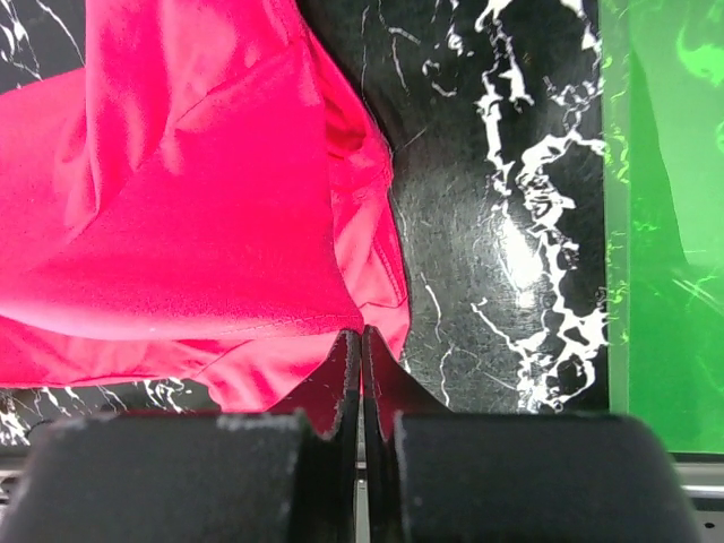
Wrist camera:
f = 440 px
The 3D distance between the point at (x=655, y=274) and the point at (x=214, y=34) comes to eleven inches.
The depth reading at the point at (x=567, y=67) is nine inches.
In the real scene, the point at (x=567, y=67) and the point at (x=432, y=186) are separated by four inches, point to point.
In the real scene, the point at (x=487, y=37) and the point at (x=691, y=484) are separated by thirteen inches, point to point.
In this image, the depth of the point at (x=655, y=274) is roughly ten inches.
